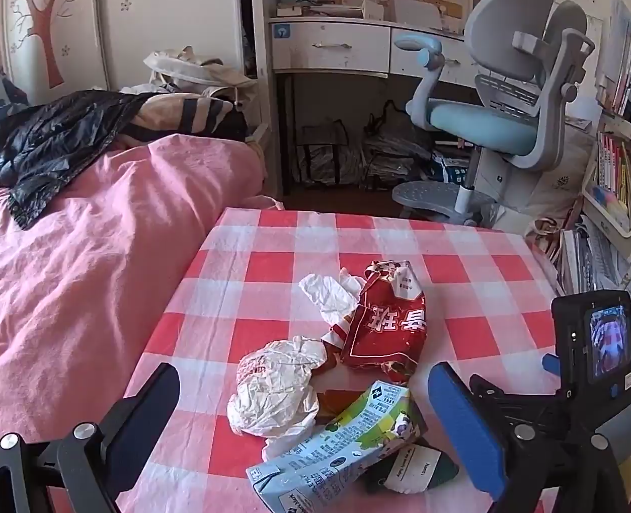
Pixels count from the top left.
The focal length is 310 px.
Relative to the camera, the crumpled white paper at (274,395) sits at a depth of 8.0 inches.
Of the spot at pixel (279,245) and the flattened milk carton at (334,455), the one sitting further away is the spot at pixel (279,245).
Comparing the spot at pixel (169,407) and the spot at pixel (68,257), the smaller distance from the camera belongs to the spot at pixel (169,407).
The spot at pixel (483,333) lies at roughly 11.8 inches from the camera.
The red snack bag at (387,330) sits 11.5 inches from the camera.
